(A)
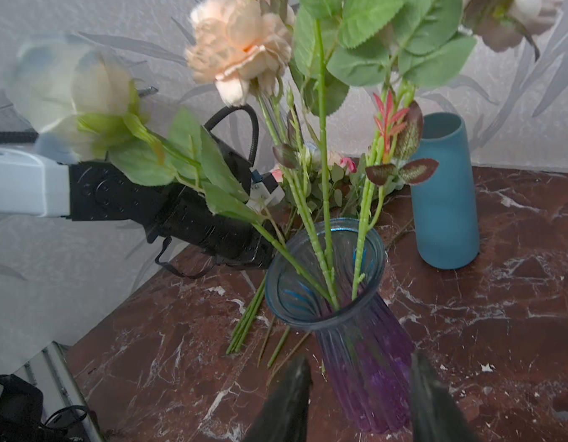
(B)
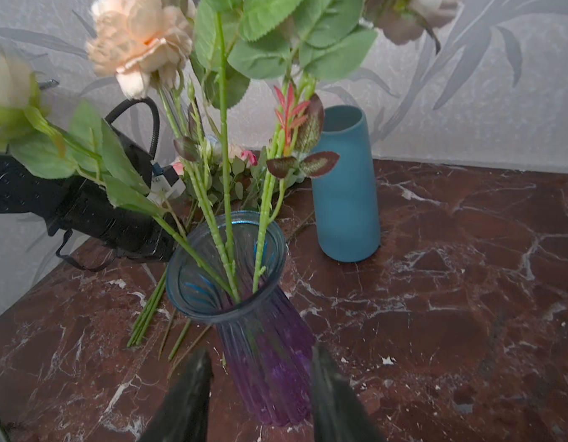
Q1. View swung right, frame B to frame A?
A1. no

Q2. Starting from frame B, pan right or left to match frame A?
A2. left

